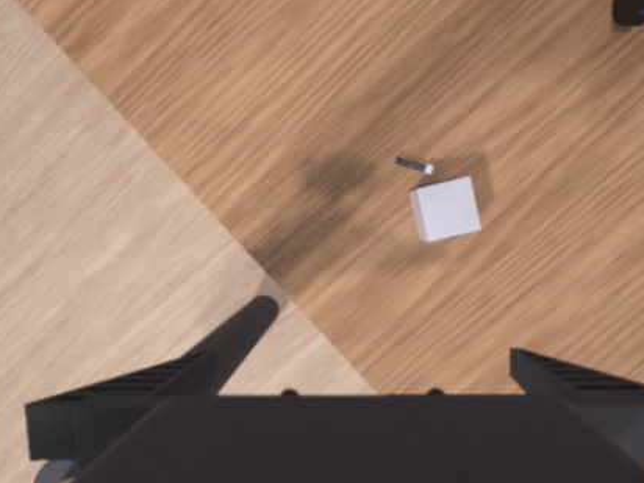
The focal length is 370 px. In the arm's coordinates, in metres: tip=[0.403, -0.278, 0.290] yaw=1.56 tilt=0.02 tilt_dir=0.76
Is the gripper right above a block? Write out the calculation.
Block: at (444, 210)
Spot straight below the gripper: (358, 274)
Offset right in the image ~ 0.071 m
Offset up in the image ~ 0.060 m
Image right, in the arm's axes = (cos(yaw), sin(yaw)) = (cos(1.56), sin(1.56)) = (0.011, 1.000)
Image up, in the arm's axes = (-sin(yaw), cos(yaw)) = (-1.000, 0.011)
Move = offset right * image right + offset up * image up = 0.071 * (0.011, 1.000) + 0.060 * (-1.000, 0.011) = (-0.059, 0.072) m
Target = tip + move = (0.403, -0.278) + (-0.059, 0.072) = (0.344, -0.206) m
Distance to move = sqrt((-0.059)**2 + 0.072**2) = 0.093 m
Lined up (within 0.02 m)? 0.093 >= 0.02, so no
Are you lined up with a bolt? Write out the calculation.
Bolt: at (416, 166)
Spot straight below the gripper: (358, 274)
Offset right in the image ~ 0.053 m
Offset up in the image ~ 0.100 m
Image right, in the arm's axes = (cos(yaw), sin(yaw)) = (cos(1.56), sin(1.56)) = (0.011, 1.000)
Image up, in the arm's axes = (-sin(yaw), cos(yaw)) = (-1.000, 0.011)
Move = offset right * image right + offset up * image up = 0.053 * (0.011, 1.000) + 0.100 * (-1.000, 0.011) = (-0.099, 0.054) m
Target = tip + move = (0.403, -0.278) + (-0.099, 0.054) = (0.304, -0.224) m
Distance to move = sqrt((-0.099)**2 + 0.054**2) = 0.113 m
Lined up (within 0.02 m)? 0.113 >= 0.02, so no
